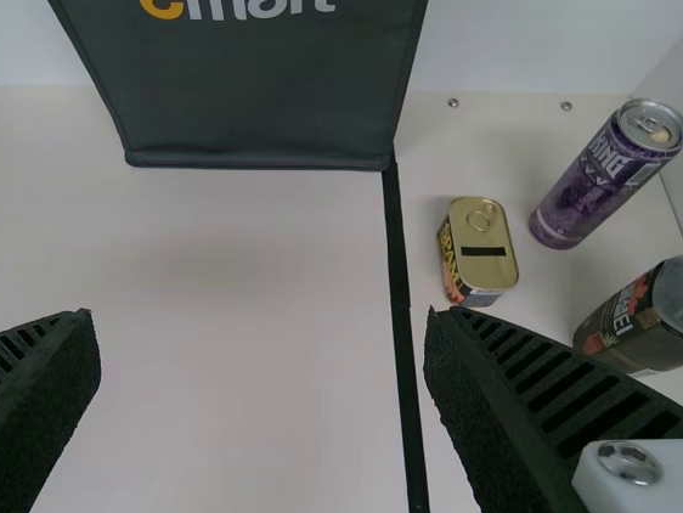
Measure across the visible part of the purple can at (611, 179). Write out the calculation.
Physical span ≈ 5.7 cm
Edges: (583, 151), (629, 197)
Apparent span = √((629 − 583)² + (197 − 151)²) = 65 px
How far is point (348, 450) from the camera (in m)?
0.414
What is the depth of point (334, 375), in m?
0.442
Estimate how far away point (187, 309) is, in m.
0.466
